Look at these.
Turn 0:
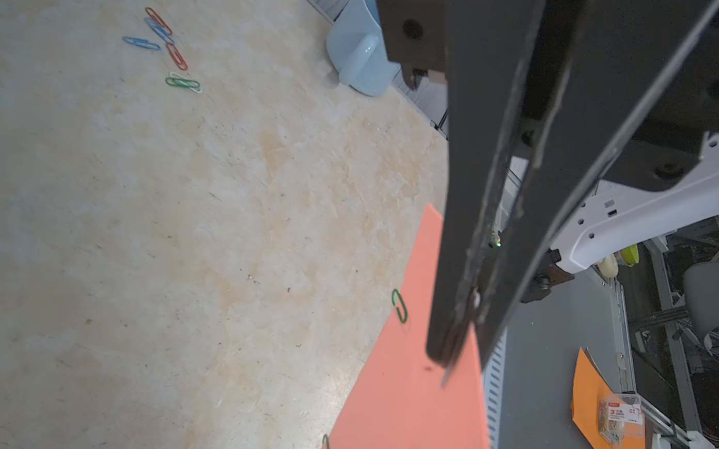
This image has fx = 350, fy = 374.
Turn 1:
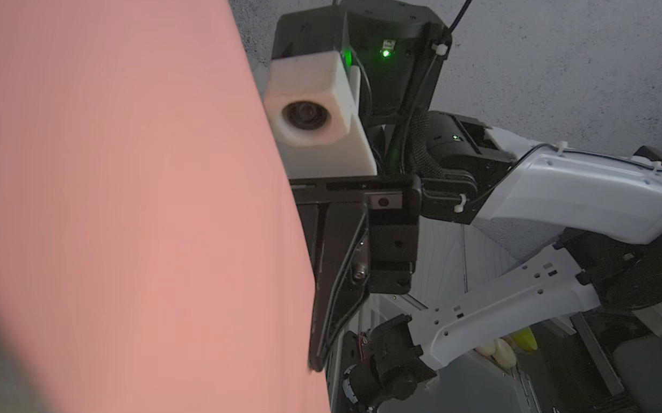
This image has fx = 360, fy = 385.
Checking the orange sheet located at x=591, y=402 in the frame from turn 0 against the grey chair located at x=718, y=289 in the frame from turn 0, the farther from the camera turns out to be the grey chair.
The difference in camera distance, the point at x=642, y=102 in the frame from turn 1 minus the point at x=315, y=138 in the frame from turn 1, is 19.1 inches.
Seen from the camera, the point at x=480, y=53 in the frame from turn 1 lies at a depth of 25.2 inches.
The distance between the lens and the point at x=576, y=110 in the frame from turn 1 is 26.2 inches.
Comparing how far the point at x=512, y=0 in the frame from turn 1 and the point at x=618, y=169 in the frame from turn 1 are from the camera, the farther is the point at x=512, y=0 in the frame from turn 1.
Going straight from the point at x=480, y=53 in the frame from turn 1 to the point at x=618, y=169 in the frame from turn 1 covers 13.8 inches.
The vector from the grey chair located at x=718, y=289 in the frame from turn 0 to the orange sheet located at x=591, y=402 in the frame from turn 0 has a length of 53.8 inches.
